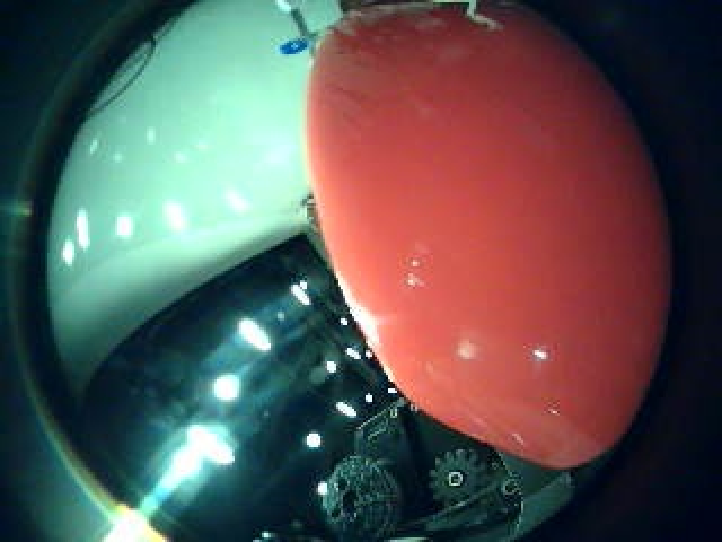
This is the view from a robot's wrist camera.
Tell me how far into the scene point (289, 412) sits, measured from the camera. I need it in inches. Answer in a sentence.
The range from the camera to point (289, 412) is 98.8in.
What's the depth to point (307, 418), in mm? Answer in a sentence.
Along the camera's viewing axis, point (307, 418) is 2658mm out.
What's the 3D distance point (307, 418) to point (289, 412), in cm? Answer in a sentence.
The 3D distance between point (307, 418) and point (289, 412) comes to 44.1cm.
